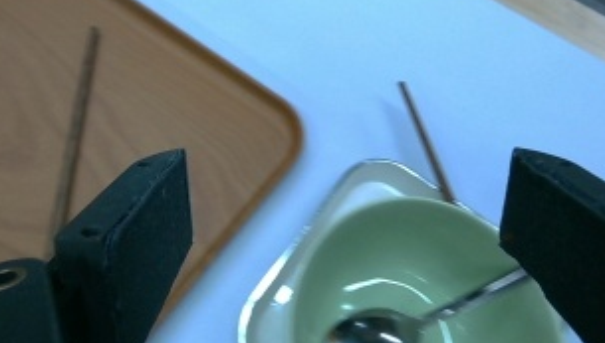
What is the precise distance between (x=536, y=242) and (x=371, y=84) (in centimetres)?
24.9

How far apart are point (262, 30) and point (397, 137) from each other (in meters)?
0.133

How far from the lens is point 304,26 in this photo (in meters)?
0.337

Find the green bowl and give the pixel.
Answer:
(427, 306)

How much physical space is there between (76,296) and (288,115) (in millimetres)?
232

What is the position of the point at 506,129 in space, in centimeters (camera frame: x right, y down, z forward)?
(15.3, -3.1, 31.8)

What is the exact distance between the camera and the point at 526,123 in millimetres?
323

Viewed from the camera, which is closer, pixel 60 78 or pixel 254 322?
pixel 254 322

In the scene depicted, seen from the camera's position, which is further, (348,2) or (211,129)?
(348,2)

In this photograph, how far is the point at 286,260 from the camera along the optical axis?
0.253 m

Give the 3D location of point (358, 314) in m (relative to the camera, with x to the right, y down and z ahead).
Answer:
(0.029, 0.073, 0.224)

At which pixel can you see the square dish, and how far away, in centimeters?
(272, 326), 23.7 centimeters

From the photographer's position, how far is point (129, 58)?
0.300m

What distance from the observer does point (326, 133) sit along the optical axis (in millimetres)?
296

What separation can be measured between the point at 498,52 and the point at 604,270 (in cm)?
32.7

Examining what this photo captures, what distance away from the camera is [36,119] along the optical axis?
27.0cm

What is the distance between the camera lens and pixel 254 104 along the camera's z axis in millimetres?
296

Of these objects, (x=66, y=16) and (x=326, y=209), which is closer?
(x=326, y=209)

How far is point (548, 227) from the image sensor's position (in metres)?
0.081
